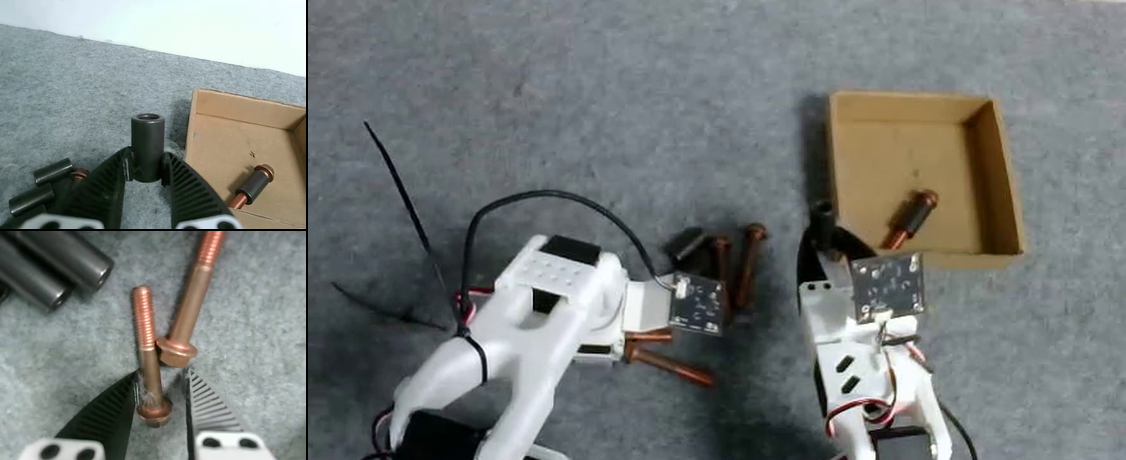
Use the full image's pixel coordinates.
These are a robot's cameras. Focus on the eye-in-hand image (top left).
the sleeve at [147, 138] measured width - 2 cm.
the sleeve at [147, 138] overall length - 4 cm.
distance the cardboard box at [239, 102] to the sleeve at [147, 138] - 21 cm.
